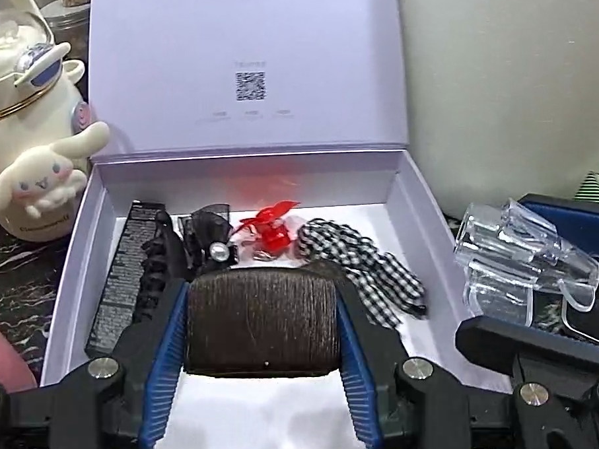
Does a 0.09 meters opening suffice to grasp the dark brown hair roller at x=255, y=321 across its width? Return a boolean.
True

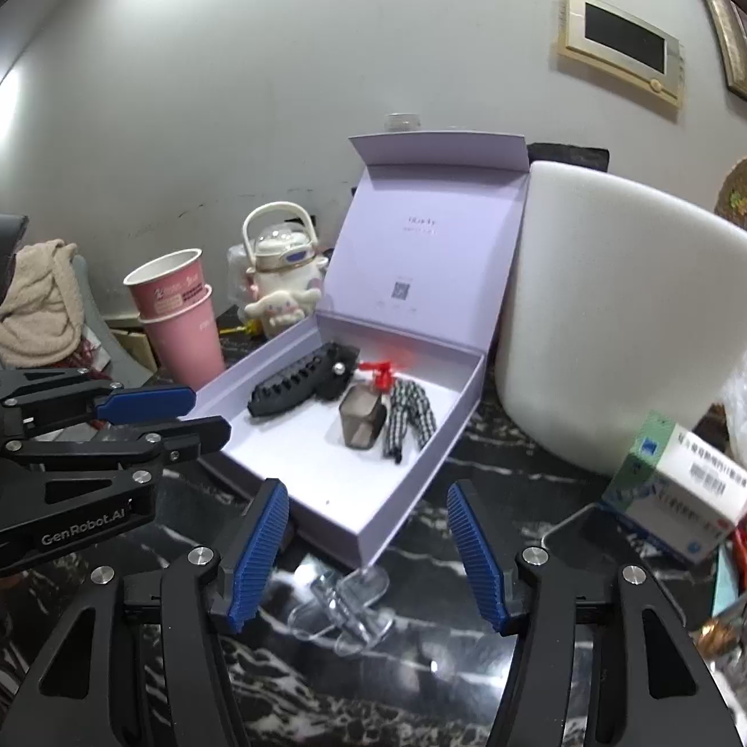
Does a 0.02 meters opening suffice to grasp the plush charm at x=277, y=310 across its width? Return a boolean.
False

